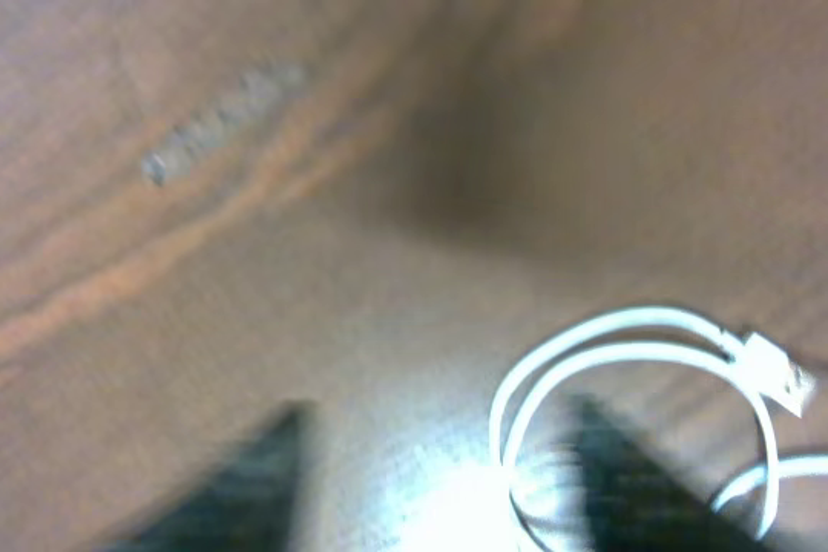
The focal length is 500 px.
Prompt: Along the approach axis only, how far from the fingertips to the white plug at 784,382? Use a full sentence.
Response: Depth-wise, along the approach, the white plug at 784,382 lies in front of the fingers by 68 mm.

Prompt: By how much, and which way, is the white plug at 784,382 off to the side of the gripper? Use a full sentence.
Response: Lining my fingers up with the white plug at 784,382 takes a sideways move of 122 mm right.

